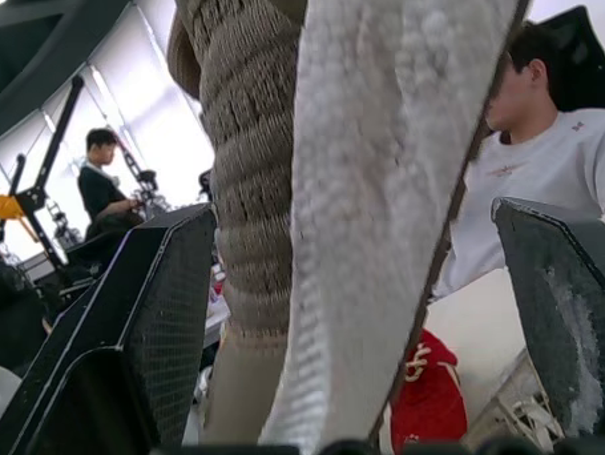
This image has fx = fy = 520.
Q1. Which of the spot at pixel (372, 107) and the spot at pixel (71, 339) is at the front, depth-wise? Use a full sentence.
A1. Of the two, the spot at pixel (372, 107) and the spot at pixel (71, 339), the one nearest the camera is the spot at pixel (71, 339).

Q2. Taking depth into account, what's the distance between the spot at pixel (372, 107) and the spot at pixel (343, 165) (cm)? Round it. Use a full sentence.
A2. distance from the spot at pixel (372, 107) to the spot at pixel (343, 165) is roughly 1 centimeter

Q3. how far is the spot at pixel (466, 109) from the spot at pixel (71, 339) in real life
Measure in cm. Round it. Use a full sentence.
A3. The segment joining the spot at pixel (71, 339) and the spot at pixel (466, 109) has a length of 7 centimeters.

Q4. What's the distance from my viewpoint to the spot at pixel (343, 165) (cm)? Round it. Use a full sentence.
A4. The distance from the camera to the spot at pixel (343, 165) is 9 centimeters.

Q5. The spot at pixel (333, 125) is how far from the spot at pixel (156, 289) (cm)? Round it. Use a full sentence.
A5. distance from the spot at pixel (156, 289) to the spot at pixel (333, 125) is roughly 4 centimeters

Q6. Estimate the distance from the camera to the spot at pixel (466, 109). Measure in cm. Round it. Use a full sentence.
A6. The depth of the spot at pixel (466, 109) is 8 centimeters.

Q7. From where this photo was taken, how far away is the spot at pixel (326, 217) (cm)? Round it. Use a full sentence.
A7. The scene depth at the spot at pixel (326, 217) is 9 centimeters.

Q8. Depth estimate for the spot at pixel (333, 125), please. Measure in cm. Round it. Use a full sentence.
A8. The estimated depth of the spot at pixel (333, 125) from the camera is 9 centimeters.

